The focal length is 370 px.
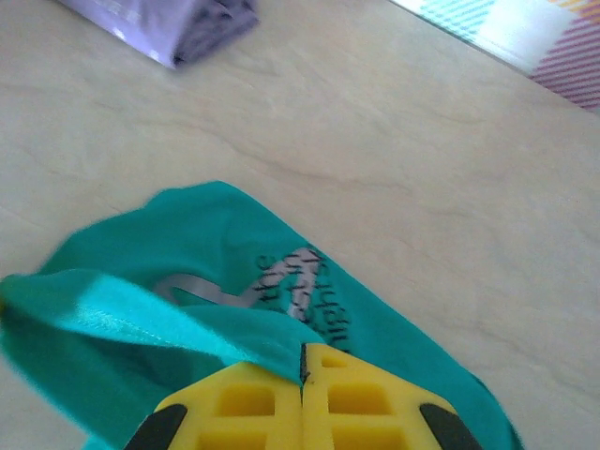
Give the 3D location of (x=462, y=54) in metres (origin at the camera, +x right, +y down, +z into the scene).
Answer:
(0.219, -0.225, 0.479)

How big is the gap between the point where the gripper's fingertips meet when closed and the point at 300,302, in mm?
172

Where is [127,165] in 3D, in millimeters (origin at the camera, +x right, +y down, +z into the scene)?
(-158, -57, 344)

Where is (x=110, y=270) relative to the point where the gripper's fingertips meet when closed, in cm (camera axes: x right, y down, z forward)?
(-11.3, -0.9, 12.7)

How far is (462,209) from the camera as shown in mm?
358

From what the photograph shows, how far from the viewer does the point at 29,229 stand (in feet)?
1.00

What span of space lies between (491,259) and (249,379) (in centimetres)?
32.2

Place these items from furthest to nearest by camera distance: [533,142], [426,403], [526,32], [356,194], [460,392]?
1. [526,32]
2. [533,142]
3. [356,194]
4. [460,392]
5. [426,403]

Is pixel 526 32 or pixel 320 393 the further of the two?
pixel 526 32

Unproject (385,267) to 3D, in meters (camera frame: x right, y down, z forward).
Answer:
(0.078, 0.036, 0.319)

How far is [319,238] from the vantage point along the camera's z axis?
326mm

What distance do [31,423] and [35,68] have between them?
0.35m

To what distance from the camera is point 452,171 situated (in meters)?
0.38

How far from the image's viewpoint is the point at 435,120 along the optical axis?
1.358 ft

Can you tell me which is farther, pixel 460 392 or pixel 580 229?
pixel 580 229

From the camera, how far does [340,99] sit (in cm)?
41.5

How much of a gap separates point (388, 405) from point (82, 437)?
0.26m

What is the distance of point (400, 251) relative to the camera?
0.33 metres

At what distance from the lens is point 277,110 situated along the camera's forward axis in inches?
15.68

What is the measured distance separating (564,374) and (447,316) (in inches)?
3.88

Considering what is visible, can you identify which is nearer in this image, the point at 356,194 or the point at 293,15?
the point at 356,194

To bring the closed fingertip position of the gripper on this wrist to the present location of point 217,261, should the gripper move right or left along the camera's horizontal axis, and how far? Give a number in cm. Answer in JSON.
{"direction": "left", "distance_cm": 5.5}

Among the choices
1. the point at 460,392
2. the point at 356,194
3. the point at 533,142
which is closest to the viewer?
the point at 460,392

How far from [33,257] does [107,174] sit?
93mm

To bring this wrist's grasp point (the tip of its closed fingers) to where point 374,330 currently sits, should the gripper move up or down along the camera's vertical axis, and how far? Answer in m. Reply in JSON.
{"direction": "down", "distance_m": 0.040}

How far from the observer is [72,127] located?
35.9 cm

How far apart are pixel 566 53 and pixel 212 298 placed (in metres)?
0.50
